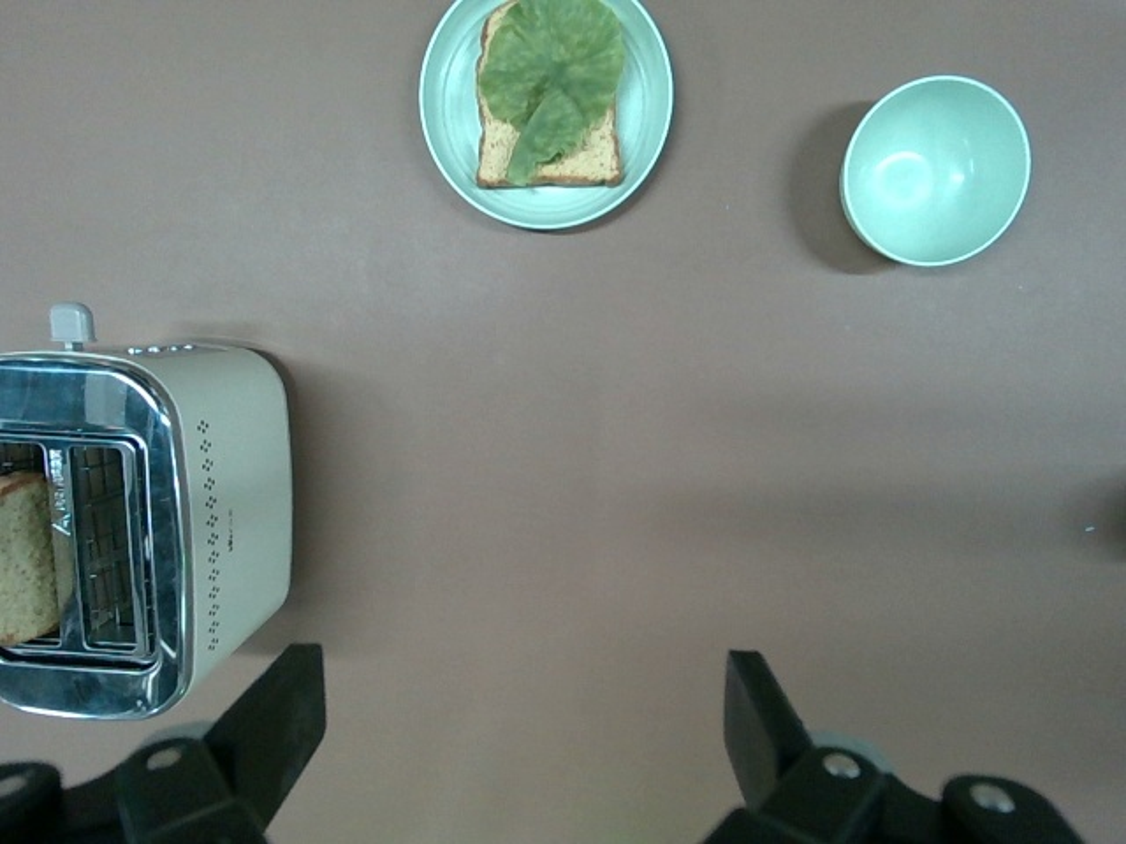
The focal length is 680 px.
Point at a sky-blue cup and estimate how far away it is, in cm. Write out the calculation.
Pixel: (936, 167)
Edges: (861, 121), (1011, 220)
Size in the image = sqrt((1011 - 861)^2 + (220 - 121)^2) = 180 px
Real size: about 13.5 cm
Depth = focal length * real size / size in the image = 680 * 13.5 / 180 = 51.0 cm
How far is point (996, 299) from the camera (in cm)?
56.4
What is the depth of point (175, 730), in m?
0.658
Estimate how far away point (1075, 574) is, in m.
0.598
